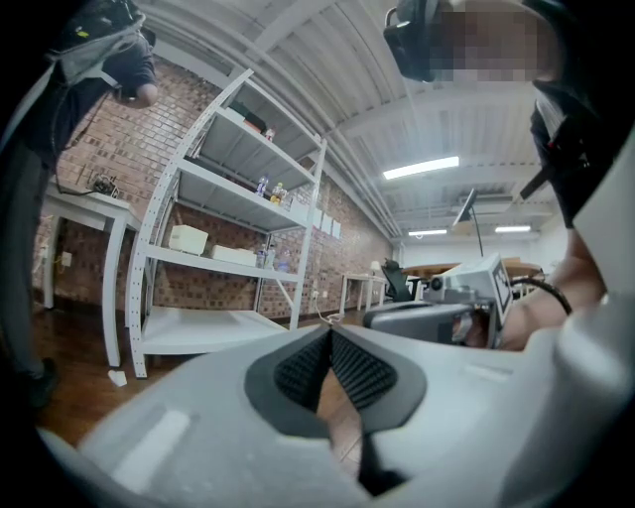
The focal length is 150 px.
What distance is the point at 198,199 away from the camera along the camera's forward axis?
0.890 m

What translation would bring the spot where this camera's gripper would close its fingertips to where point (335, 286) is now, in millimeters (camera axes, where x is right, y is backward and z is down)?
(232, -2323, 528)

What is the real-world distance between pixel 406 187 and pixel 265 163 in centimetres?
286.7

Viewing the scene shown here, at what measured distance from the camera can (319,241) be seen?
2.142m

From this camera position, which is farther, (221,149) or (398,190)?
(398,190)

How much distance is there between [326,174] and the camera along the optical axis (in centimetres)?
231.2

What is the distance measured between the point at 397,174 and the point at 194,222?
2641 millimetres

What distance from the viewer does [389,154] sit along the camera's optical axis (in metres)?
2.312

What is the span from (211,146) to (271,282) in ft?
4.456

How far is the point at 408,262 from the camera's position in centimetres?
476.4

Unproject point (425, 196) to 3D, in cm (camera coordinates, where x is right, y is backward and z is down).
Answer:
(257.6, -316.8, -135.2)

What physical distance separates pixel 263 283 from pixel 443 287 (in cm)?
153.3

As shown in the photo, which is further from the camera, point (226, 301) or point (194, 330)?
point (226, 301)

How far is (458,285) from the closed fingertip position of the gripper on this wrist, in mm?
156

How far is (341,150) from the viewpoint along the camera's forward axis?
2.176 meters

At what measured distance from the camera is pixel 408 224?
4468 millimetres

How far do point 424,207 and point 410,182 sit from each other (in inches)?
55.73

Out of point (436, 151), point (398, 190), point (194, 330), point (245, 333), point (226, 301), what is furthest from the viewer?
point (398, 190)

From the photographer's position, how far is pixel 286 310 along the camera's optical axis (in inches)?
64.89

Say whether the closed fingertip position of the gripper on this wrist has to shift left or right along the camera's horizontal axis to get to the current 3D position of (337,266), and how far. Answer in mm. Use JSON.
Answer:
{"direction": "right", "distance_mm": 269}

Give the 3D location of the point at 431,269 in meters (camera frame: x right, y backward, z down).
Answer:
(0.599, -0.709, 0.099)

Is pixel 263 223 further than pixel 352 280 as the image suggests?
No

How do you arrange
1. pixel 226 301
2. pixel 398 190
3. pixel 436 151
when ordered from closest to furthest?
pixel 226 301 < pixel 436 151 < pixel 398 190

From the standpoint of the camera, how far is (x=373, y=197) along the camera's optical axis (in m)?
3.001

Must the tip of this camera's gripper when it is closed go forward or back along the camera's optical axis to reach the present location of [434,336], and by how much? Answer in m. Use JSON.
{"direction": "back", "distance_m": 0.019}

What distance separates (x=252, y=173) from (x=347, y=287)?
229.1 centimetres

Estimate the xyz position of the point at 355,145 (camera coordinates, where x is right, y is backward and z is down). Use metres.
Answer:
(0.596, -2.254, -1.846)
